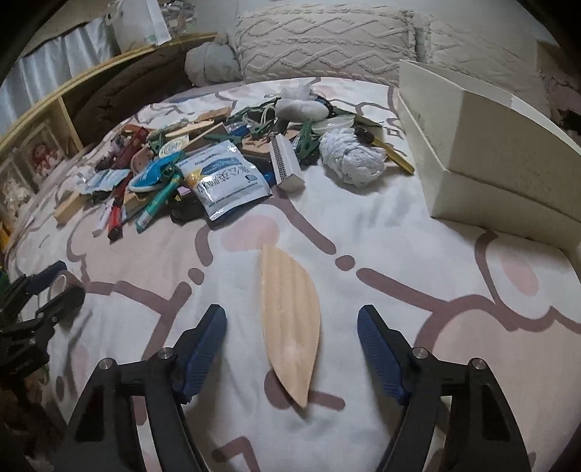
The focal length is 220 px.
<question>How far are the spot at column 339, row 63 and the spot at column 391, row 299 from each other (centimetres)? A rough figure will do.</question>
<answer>80</answer>
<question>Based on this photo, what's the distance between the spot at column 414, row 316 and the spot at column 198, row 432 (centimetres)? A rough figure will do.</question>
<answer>14</answer>
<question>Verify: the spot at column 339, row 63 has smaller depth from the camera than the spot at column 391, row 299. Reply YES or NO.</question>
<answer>NO</answer>
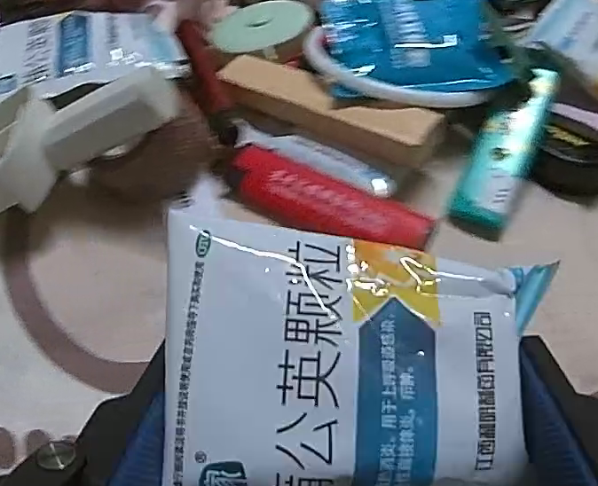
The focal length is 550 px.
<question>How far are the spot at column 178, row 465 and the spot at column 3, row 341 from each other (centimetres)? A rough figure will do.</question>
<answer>10</answer>
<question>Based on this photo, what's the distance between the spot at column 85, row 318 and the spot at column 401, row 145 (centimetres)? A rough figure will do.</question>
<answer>12</answer>
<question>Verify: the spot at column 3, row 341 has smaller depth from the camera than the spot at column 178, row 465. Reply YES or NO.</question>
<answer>NO</answer>
